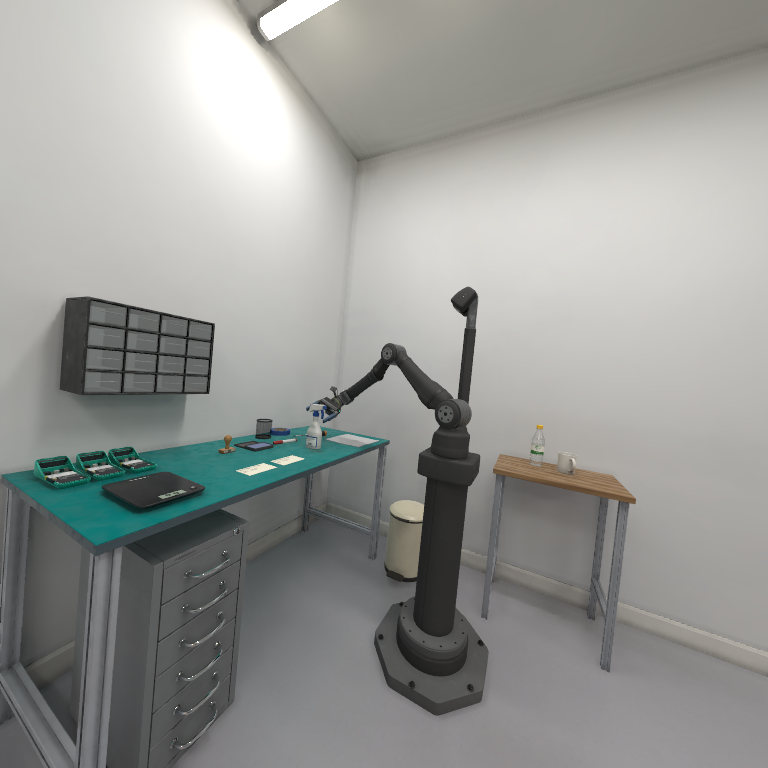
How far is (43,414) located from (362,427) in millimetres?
1604

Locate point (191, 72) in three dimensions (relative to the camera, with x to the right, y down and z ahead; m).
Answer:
(-0.795, -1.287, 1.211)

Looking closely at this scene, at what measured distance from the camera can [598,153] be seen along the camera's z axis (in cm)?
160.4

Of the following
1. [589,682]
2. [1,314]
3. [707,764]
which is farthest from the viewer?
[589,682]

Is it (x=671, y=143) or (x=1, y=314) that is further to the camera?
(x=671, y=143)

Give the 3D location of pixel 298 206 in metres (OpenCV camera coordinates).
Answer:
(-0.525, -1.089, 1.799)

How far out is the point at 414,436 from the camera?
6.690ft

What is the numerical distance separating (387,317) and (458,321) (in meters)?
0.523

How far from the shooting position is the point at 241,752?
0.865 m

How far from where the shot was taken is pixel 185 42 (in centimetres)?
118.2

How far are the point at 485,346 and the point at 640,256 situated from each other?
87.1cm

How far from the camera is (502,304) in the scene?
180.4 centimetres

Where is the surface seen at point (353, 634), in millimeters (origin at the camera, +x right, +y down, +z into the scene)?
(-135, 1105, 1293)

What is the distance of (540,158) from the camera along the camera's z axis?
1.729 m

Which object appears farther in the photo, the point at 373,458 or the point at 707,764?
the point at 373,458

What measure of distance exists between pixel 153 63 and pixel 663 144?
2309 millimetres

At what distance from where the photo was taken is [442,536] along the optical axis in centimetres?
115.3

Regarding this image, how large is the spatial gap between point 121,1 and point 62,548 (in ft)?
6.167

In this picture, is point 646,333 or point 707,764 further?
point 646,333

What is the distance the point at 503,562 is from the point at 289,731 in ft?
4.332

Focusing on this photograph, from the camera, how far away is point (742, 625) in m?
1.326

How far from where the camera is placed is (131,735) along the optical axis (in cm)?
75.8

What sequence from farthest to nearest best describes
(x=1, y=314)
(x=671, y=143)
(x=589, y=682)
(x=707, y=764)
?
(x=671, y=143)
(x=589, y=682)
(x=707, y=764)
(x=1, y=314)
